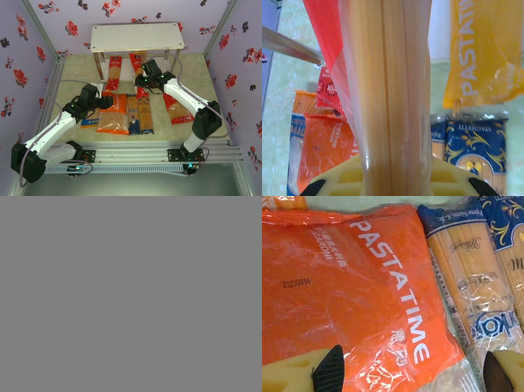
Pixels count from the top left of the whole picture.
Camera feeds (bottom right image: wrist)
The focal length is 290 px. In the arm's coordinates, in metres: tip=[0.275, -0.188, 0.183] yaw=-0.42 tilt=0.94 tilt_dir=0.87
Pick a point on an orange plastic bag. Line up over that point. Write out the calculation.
Orange plastic bag: pixel (323, 285)
Where the gripper would land: (360, 355)
Error right in the image ≈ -0.027 m
Error up in the image ≈ 0.041 m
Image right, in the arm's axes = (cos(yaw), sin(yaw)) = (cos(-0.42), sin(-0.42)) = (0.913, -0.408)
Image up, in the arm's axes = (-sin(yaw), cos(yaw)) = (0.408, 0.913)
Move = error right × image right + error up × image up = -0.027 × (0.913, -0.408) + 0.041 × (0.408, 0.913) = (-0.008, 0.048) m
Target = tip + move = (0.275, -0.188) + (-0.008, 0.048) = (0.267, -0.140) m
Distance to move = √((-0.008)² + 0.048²) = 0.049 m
Lined up to begin with (within 0.02 m)? 0.049 ≥ 0.02, so no
